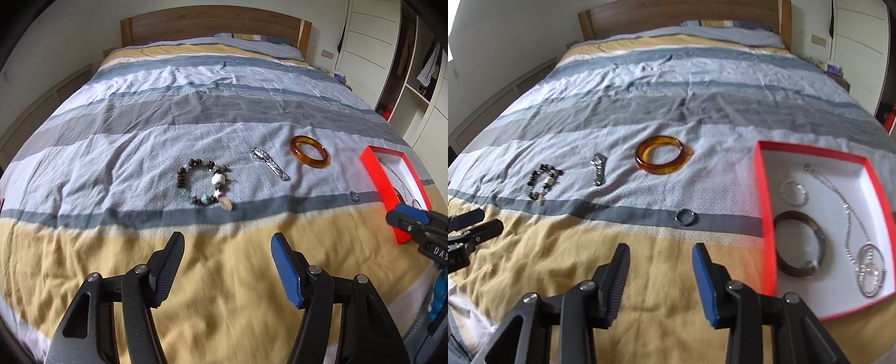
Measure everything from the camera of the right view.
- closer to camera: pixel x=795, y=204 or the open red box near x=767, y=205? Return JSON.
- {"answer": "open red box near x=767, y=205"}
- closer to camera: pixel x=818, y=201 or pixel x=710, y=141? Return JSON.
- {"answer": "pixel x=818, y=201"}
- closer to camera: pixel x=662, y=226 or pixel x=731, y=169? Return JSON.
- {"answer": "pixel x=662, y=226"}
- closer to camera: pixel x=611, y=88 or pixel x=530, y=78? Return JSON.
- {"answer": "pixel x=611, y=88"}
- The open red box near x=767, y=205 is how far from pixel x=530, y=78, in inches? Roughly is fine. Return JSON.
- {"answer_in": 82}
